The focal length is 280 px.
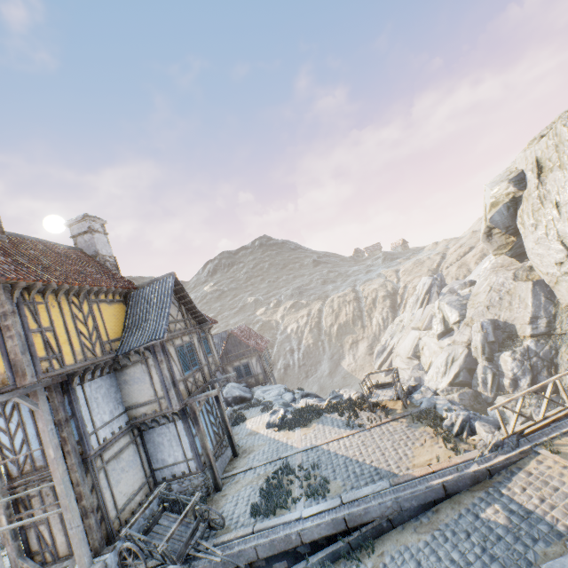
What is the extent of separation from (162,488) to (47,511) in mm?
3732

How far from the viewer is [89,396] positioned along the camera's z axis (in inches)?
417

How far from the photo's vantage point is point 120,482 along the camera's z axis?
1063cm

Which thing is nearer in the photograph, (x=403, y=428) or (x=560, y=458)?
(x=560, y=458)

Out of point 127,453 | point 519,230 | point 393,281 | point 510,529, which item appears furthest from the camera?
point 393,281

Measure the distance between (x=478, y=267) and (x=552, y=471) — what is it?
42834 mm

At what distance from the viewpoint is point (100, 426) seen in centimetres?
1059

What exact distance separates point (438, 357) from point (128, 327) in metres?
32.4

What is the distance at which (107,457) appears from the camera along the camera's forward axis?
10469 millimetres

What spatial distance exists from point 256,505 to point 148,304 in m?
9.43

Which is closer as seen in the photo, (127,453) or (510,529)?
(510,529)

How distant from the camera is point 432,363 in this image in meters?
34.5

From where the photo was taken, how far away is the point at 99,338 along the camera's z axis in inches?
444

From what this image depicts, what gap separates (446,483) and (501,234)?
106 feet

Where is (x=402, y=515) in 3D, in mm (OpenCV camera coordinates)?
(3582, 6989, 8586)

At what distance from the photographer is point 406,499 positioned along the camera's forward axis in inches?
337

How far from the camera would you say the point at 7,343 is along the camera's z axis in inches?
320

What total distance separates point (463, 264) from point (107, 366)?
56.4 m

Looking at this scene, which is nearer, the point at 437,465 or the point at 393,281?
the point at 437,465

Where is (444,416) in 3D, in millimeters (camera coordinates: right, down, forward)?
(6478, 5365, 11484)

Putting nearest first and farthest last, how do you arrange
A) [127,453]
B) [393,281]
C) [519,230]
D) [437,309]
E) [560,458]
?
1. [560,458]
2. [127,453]
3. [519,230]
4. [437,309]
5. [393,281]

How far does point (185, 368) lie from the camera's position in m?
13.5

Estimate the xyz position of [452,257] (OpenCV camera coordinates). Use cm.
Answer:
(3474, -541, 5866)
